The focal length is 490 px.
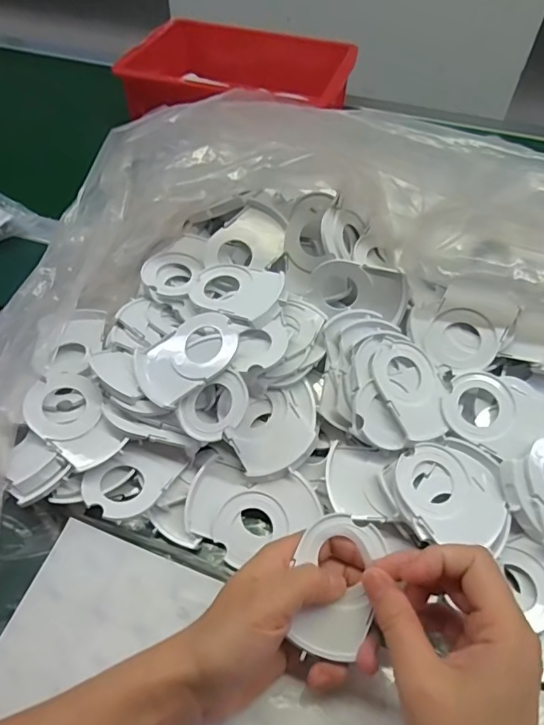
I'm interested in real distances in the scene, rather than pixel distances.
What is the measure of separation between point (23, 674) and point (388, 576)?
0.23 meters

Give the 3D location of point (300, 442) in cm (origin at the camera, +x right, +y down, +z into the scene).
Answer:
(2.1, 5.9, 35.7)

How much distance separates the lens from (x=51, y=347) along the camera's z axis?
0.39m

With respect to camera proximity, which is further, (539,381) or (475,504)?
(539,381)

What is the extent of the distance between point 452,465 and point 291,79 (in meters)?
0.63

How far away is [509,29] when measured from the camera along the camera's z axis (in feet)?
3.07

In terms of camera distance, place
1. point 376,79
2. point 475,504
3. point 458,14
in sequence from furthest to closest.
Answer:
point 376,79, point 458,14, point 475,504

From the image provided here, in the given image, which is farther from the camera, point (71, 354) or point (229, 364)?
point (71, 354)

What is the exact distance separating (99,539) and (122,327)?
0.529 feet

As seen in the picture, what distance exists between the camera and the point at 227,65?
706 mm

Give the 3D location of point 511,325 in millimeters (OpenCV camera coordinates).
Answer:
(181, -28, 371)

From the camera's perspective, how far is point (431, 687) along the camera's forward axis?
0.23 metres

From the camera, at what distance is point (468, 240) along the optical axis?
358 mm

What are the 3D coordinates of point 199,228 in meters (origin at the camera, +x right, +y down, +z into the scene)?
(-0.068, -0.127, 0.462)

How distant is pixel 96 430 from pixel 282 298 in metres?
0.17

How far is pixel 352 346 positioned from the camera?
367 millimetres

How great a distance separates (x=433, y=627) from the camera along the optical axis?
28.2cm

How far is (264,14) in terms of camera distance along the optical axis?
40.93 inches

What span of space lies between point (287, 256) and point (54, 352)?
8.10 inches

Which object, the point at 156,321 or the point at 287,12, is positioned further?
the point at 287,12

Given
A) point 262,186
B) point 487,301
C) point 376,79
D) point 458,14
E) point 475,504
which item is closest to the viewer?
point 475,504

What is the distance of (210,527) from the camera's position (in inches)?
13.72

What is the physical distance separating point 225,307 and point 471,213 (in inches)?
7.57
